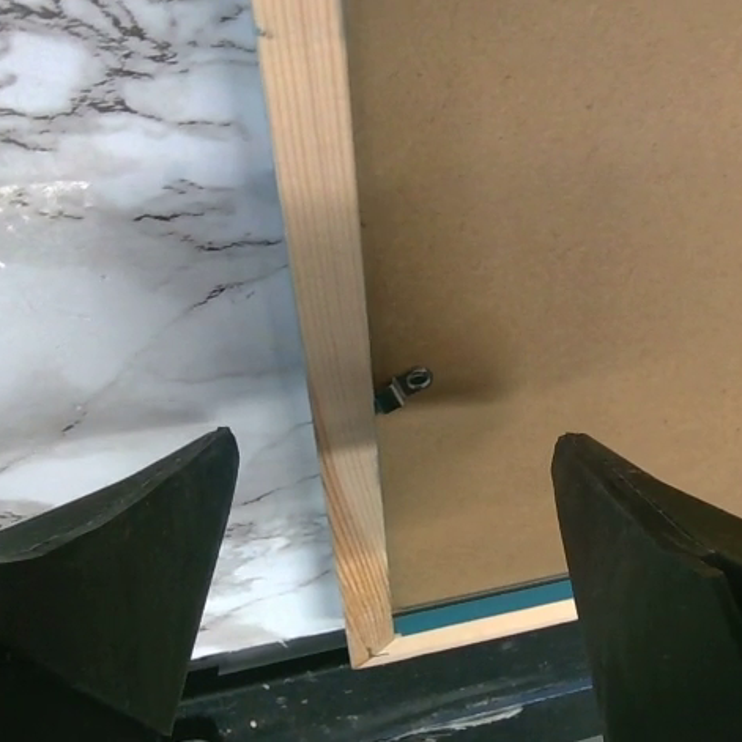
lateral gap to the blue strip at pixel (x=534, y=596)	right by 0.05m
fingertips to the metal clip at pixel (x=415, y=380) along approach axis	0.02m
